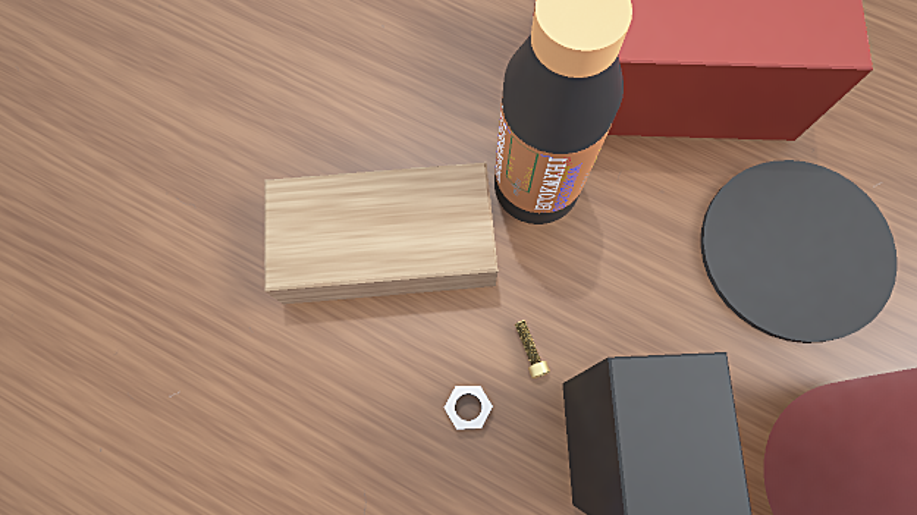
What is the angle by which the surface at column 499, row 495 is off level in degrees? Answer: 0°.
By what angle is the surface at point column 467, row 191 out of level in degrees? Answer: 0°.
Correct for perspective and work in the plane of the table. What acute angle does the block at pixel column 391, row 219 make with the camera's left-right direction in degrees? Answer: 5°.
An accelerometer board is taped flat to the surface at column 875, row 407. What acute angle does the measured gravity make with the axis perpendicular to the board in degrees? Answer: 90°.
